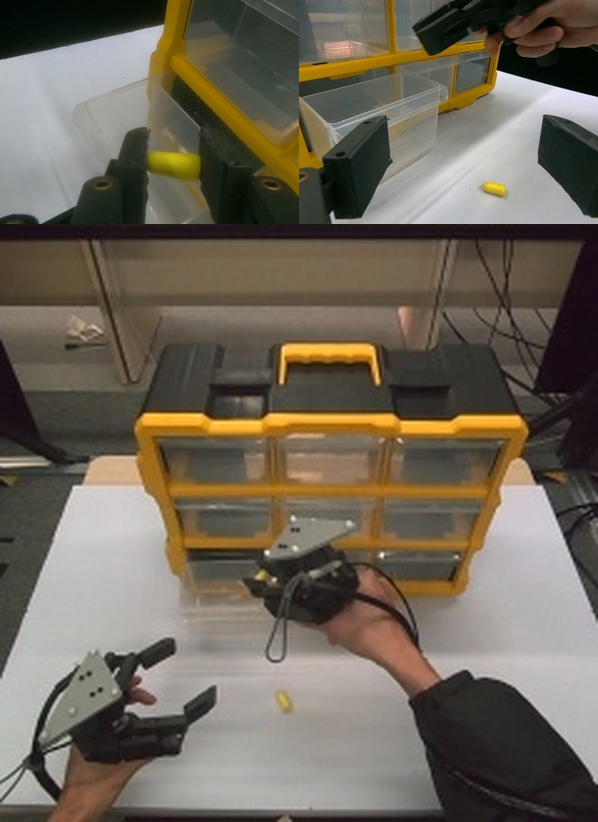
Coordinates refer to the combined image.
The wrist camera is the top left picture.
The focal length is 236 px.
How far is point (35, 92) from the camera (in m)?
0.329
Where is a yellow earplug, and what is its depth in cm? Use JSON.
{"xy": [174, 164], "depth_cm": 10.1}
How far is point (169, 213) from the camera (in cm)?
23.8
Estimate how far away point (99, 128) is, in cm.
17.0
